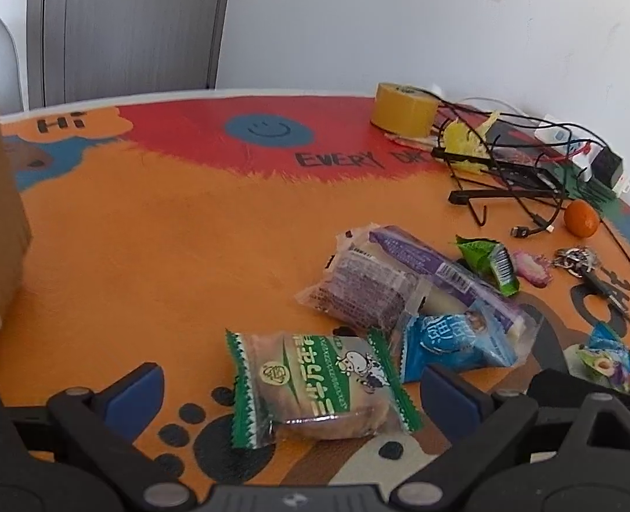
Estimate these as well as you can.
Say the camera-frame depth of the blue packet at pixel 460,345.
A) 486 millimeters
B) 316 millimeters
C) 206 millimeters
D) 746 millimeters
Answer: C
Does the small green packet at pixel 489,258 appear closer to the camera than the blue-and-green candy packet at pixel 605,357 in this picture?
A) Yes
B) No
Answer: B
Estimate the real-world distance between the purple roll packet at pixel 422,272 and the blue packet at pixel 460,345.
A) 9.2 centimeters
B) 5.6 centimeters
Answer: B
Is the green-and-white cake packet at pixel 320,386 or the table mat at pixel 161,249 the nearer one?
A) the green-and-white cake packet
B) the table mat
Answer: A
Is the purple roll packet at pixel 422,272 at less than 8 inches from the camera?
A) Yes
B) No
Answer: B
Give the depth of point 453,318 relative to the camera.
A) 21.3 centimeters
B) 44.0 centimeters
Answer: A
